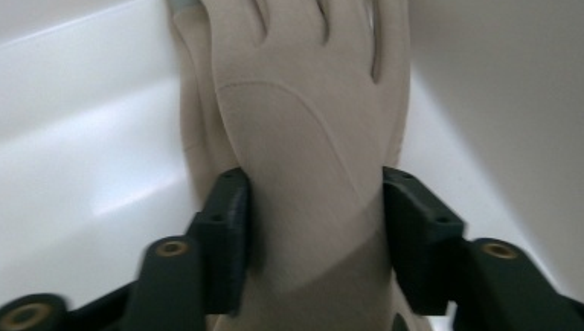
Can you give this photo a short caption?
Gripper jaws around a beige glove
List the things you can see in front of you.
Beige gloves, white surfaces, black gripper jaws
I need to know: is the spot at pixel [263, 281] nearer the camera than the spot at pixel [61, 276] is? Write 1 for yes and 0 for no.
1
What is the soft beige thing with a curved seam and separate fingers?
It is a work glove.
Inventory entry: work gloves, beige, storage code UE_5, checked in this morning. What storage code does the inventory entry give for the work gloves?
The storage code given is UE_5.
